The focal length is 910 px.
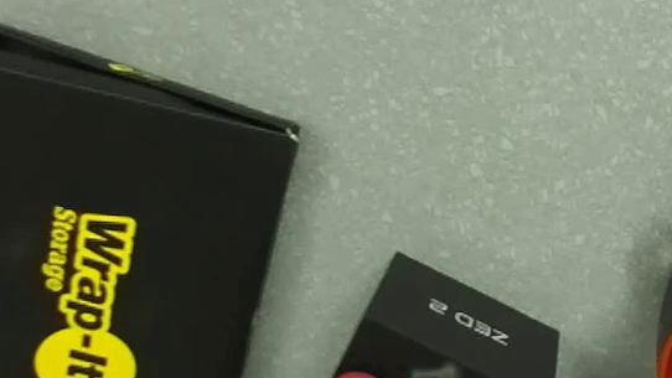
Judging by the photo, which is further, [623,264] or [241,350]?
[241,350]

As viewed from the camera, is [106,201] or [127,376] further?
[127,376]

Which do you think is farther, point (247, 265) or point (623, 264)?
point (247, 265)

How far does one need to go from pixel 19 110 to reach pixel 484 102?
0.22m

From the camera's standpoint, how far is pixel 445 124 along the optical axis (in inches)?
18.41

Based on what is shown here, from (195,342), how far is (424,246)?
13.8cm

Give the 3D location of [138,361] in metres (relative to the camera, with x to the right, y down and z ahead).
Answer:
(-0.106, 0.096, 0.524)

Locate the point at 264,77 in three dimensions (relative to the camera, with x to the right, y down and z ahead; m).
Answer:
(-0.034, -0.055, 0.486)

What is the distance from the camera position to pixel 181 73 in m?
0.50

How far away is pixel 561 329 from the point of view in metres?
0.49

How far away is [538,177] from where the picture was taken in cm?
46.2

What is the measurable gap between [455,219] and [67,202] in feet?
0.63

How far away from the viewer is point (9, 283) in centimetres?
50.5

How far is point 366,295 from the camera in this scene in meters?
0.51

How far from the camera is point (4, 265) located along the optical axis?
500 mm

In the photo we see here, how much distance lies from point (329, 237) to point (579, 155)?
0.14 meters

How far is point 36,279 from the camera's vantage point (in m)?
0.50

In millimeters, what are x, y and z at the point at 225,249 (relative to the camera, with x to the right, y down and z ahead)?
(-56, 33, 499)

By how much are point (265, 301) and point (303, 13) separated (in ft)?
0.54

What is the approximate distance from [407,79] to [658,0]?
0.13m

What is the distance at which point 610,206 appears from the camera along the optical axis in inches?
18.00
